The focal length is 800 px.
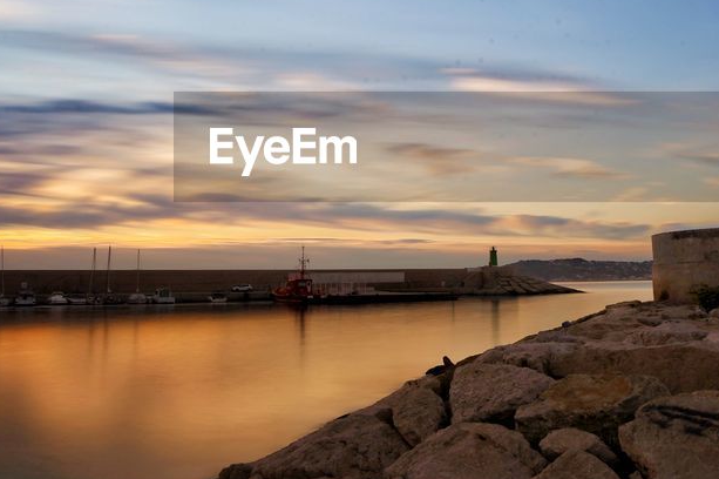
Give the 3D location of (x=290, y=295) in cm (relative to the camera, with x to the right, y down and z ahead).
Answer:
(-522, 412, 6248)

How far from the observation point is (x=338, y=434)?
5.95 meters

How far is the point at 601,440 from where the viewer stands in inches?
179

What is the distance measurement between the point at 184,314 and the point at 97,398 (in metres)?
37.3

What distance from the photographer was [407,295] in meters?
72.6

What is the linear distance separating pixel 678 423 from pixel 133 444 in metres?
10.7

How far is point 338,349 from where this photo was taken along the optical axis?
29.7 meters

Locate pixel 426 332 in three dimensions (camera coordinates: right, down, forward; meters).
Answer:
(3.02, 4.05, 35.97)

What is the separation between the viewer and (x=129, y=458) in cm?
1212

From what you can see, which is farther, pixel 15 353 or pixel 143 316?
pixel 143 316

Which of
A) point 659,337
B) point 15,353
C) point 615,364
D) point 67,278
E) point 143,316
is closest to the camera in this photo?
point 615,364

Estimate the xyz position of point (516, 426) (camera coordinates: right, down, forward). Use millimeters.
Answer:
(984, 1147, 5073)

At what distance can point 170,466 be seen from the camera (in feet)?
37.7

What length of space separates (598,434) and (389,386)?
14926 mm

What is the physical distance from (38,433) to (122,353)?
15.2 meters

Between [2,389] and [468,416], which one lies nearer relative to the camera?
[468,416]

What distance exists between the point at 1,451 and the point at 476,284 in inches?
2667

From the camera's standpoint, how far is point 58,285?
71919mm

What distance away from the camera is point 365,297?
6809 centimetres

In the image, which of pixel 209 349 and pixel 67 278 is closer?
pixel 209 349

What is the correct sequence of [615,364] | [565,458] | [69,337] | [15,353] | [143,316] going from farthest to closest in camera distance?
[143,316], [69,337], [15,353], [615,364], [565,458]

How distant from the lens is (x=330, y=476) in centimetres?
547

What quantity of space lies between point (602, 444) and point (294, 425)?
1072 cm
